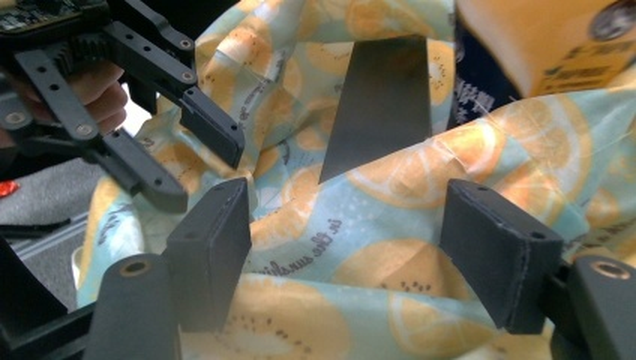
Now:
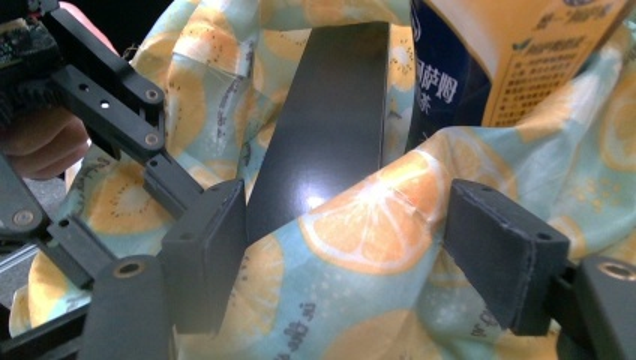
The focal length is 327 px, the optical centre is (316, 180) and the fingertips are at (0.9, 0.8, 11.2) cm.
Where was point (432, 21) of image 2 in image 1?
[473, 45]
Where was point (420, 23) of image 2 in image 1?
[464, 47]
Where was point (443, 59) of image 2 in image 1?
[482, 79]
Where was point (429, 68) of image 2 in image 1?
[468, 86]
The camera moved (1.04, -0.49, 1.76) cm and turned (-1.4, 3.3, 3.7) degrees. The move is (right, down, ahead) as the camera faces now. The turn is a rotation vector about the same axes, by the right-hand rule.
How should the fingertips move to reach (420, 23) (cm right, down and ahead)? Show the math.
Match in image 1: (464, 47)
Lens distortion: small
Corrected for the turn = (464, 47) rotated by (1.4, -3.3, -3.7) degrees = (434, 32)
Shift in x = 434 − 420 = 14 px
Pixels from centre = 434 − 316 = 118 px
Depth = (focal length × move right − pixels from centre × move ahead) ÷ shift = (327 × 1.04 − 118 × 1.76) ÷ 14 = (340.08 − 207.68) ÷ 14 = 132.4 ÷ 14 = 9.5 cm
Right of the camera = (x − centre x) × depth ÷ focal length = (420 − 316) × 9.5 ÷ 327 = 3.0 cm
Down from the camera = (y − centre y) × depth ÷ focal length = (23 − 180) × 9.5 ÷ 327 = -4.6 cm
From the fingertips = (right, down, depth) − fingertips = (3.0, -4.6, 9.5) − (0.9, 0.8, 11.2) = (2.1, -5.4, -1.7) cm
Between the fingers? no
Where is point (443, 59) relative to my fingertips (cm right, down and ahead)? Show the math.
Match in image 1: (482, 79)
Lens distortion: small
Corrected for the turn = (482, 79) rotated by (1.4, -3.3, -3.7) degrees = (453, 63)
Shift in x = 453 − 443 = 10 px
Pixels from centre = 453 − 316 = 137 px
Depth = (focal length × move right − pixels from centre × move ahead) ÷ shift = (327 × 1.04 − 137 × 1.76) ÷ 10 = (340.08 − 241.12) ÷ 10 = 98.96 ÷ 10 = 9.9 cm
Right of the camera = (x − centre x) × depth ÷ focal length = (443 − 316) × 9.9 ÷ 327 = 3.8 cm
Down from the camera = (y − centre y) × depth ÷ focal length = (59 − 180) × 9.9 ÷ 327 = -3.7 cm
From the fingertips = (right, down, depth) − fingertips = (3.8, -3.7, 9.9) − (0.9, 0.8, 11.2) = (2.9, -4.5, -1.3) cm
Between the fingers? no
